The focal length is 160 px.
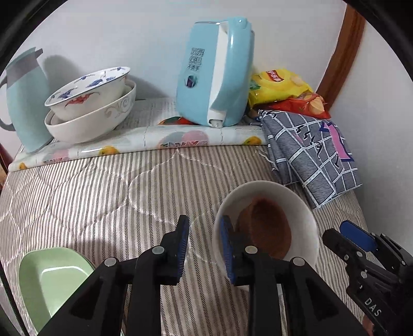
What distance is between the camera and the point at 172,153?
0.250 m

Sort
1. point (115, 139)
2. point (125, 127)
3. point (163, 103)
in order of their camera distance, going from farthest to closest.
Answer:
point (163, 103)
point (125, 127)
point (115, 139)

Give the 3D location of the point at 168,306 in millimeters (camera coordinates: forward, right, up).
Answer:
(130, -39, -138)

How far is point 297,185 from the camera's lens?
25.0 cm

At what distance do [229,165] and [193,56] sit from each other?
0.634 feet

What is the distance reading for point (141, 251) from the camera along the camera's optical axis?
0.529ft

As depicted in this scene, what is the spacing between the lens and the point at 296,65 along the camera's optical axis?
0.319 metres

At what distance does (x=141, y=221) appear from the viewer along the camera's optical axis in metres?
0.182

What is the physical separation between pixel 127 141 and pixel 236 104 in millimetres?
192

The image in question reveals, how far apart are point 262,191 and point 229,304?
0.137 meters

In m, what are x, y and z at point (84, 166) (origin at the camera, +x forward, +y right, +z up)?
(0.211, -0.200, 0.023)

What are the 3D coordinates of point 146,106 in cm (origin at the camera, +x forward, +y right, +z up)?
(31.9, -13.0, 16.8)

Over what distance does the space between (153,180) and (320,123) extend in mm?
340

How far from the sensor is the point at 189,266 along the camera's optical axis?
0.161 m

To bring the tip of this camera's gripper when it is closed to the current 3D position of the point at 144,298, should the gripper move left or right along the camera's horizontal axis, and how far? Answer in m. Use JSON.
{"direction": "left", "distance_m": 0.022}

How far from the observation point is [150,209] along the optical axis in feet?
0.634

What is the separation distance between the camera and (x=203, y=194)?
0.708 feet

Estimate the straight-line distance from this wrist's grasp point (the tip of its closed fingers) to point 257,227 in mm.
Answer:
66

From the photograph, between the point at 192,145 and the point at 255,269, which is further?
the point at 192,145

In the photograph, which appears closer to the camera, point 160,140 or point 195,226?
point 195,226

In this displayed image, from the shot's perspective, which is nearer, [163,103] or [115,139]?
[115,139]

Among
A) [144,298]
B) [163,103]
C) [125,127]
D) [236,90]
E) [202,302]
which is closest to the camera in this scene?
[144,298]

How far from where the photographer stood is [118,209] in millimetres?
185

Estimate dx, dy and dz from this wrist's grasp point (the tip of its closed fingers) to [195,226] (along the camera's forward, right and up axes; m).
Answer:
(0.059, -0.009, -0.022)

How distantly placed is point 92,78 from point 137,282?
1.304 feet

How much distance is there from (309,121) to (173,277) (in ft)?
1.079

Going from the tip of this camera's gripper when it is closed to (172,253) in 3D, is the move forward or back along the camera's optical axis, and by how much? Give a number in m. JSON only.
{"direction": "back", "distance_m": 0.054}
